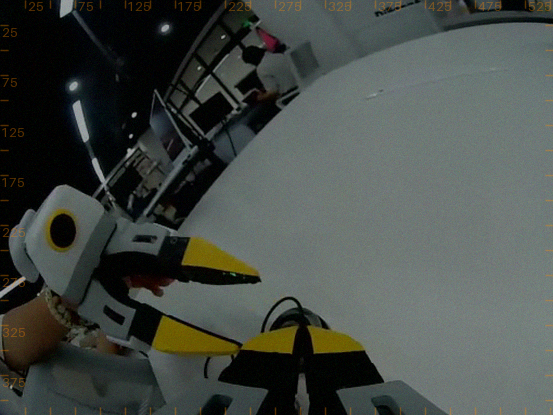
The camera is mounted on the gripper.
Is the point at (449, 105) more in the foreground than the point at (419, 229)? No.
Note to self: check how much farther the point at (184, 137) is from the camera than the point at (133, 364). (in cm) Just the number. 40.1
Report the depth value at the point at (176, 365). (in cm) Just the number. 20.5
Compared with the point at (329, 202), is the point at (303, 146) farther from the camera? Yes.
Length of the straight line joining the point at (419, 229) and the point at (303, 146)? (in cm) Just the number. 29.5
